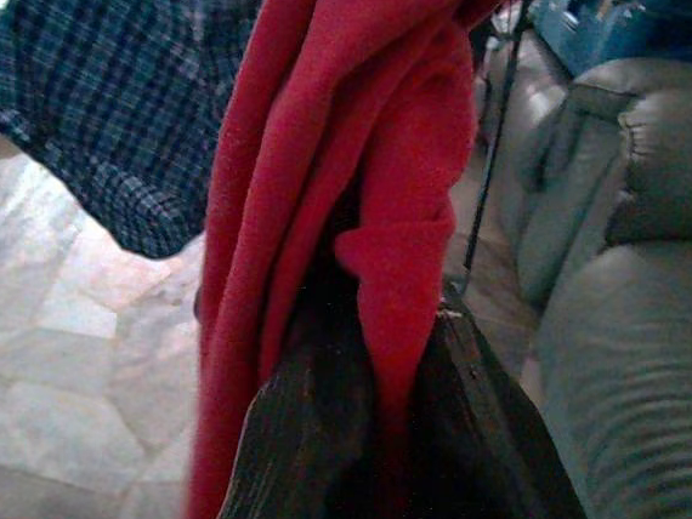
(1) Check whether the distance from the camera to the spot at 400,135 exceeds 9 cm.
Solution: no
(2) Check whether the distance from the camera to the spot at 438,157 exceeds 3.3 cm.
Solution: yes
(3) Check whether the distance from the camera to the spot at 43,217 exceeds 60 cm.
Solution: yes
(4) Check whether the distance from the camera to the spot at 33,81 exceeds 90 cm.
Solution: no
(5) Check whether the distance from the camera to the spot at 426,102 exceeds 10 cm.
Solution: no
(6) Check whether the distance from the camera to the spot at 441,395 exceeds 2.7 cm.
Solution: yes
